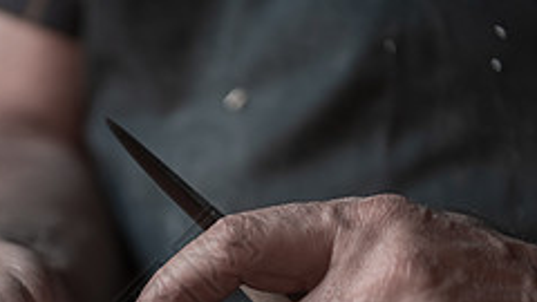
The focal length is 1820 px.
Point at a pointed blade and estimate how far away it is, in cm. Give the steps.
Location: (166, 180)
Endpoints: (106, 119), (213, 222)
Size in the image = sqrt((213 - 106)**2 + (222 - 119)**2) = 149 px
Physical size ~ 5.1 cm
Depth = focal length * physical size / size in the image = 1820 * 5.1 / 149 = 62.3 cm
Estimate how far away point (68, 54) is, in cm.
91.8
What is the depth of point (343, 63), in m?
0.735
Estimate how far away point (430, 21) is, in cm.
71.4
